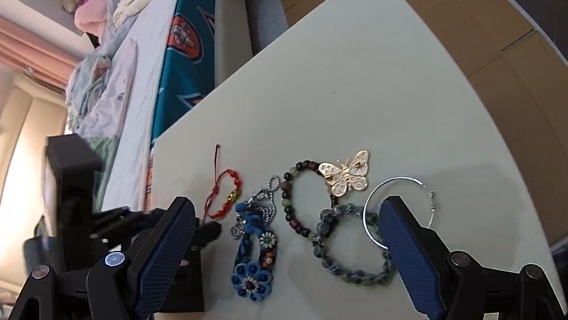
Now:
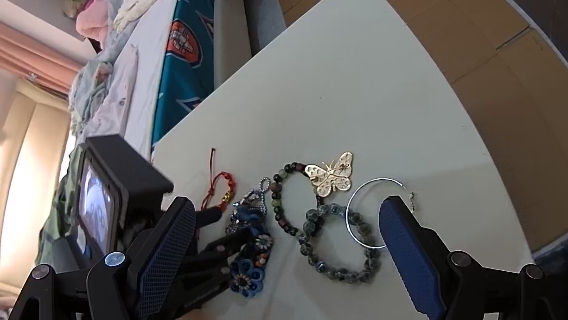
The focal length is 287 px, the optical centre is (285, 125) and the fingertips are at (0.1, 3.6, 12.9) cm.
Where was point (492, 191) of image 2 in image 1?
[511, 190]
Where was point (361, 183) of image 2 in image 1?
[379, 182]
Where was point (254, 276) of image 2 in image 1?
[262, 279]
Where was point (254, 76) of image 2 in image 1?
[260, 71]
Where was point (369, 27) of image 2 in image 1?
[383, 23]
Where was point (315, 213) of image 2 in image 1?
[330, 214]
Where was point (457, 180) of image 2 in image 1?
[477, 179]
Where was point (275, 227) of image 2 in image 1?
[284, 227]
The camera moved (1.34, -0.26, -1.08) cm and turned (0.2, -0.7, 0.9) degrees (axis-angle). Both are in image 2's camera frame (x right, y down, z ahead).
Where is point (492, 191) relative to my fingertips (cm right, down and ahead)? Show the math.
Match in image 1: (511, 190)
Lens distortion: too large to triangulate
Depth ≈ 13.9 cm
Right of the camera ≈ 12.8 cm
Down from the camera ≈ 4.1 cm
Offset = (right, down, depth) - fingertips = (12.8, 4.1, 13.9) - (0.1, 3.6, 12.9) = (12.7, 0.5, 1.0) cm
Between the fingers? no
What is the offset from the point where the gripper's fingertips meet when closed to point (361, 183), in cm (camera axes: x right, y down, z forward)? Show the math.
Match in image 1: (379, 182)
Lens distortion: small
Without the rotation = (379, 182) rotated by (-0.2, 0.7, -0.9) degrees = (384, 182)
Disparity in x = 384 - 361 = 23 px
Pixels from centre = 384 - 285 = 99 px
Depth = (focal length × move right - pixels from centre × move ahead) / disparity = (287 × 1.34 - 99 × (-1.08)) / 23 = (384.58 - (-106.92)) / 23 = 491.5 / 23 = 21.4 cm
Right of the camera ≈ 5.9 cm
Down from the camera ≈ 4.5 cm
Offset = (right, down, depth) - fingertips = (5.9, 4.5, 21.4) - (0.1, 3.6, 12.9) = (5.8, 0.9, 8.5) cm
Between the fingers? no
